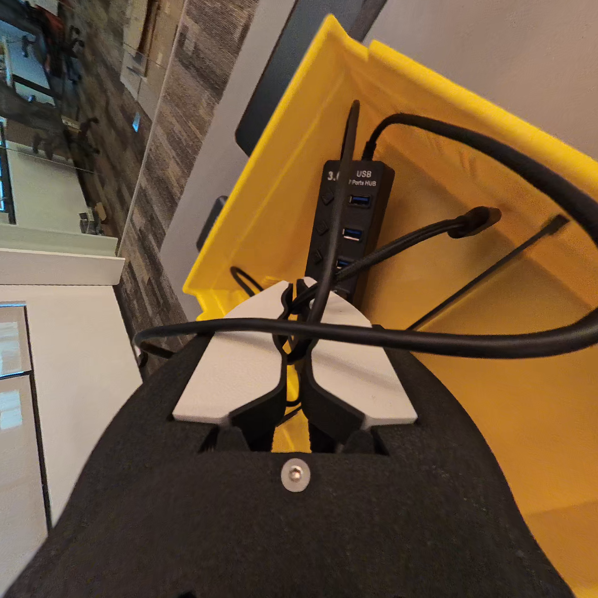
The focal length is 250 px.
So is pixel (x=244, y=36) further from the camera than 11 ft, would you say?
nope
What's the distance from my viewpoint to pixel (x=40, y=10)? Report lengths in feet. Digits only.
11.1
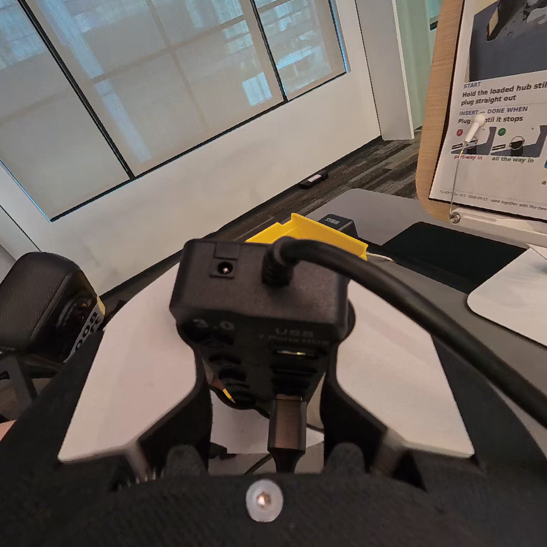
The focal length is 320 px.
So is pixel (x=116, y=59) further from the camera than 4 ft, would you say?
yep
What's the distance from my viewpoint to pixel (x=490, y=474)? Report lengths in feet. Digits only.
0.2
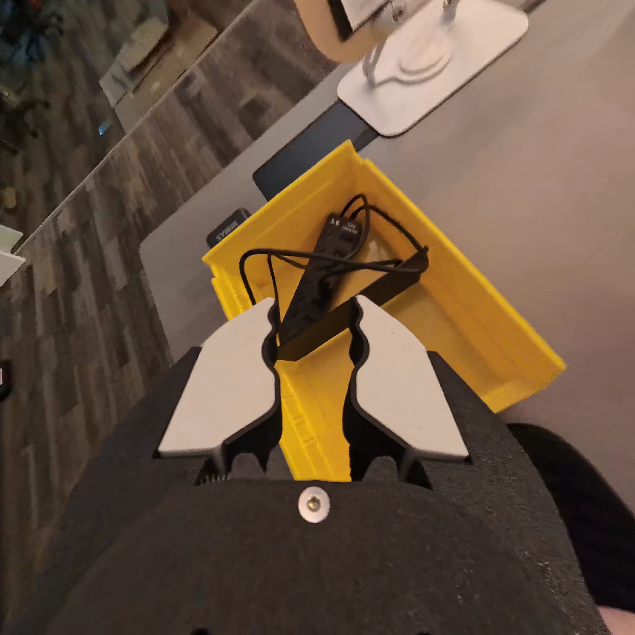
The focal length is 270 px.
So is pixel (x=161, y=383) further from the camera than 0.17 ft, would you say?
yep
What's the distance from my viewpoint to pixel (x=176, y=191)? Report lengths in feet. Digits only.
5.7
